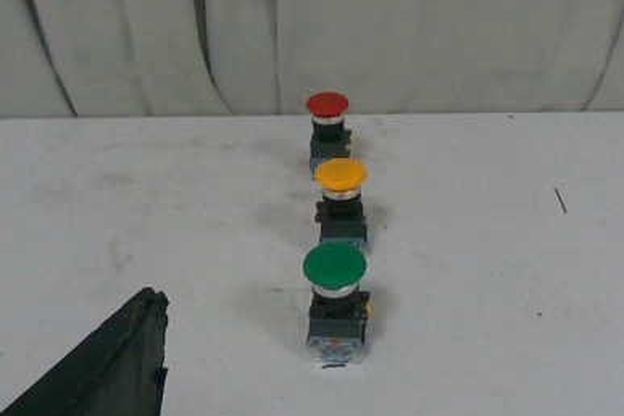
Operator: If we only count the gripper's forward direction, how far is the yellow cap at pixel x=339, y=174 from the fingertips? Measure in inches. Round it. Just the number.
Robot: 12
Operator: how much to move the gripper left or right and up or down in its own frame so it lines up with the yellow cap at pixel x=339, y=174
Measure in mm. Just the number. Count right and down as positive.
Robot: -16, 180
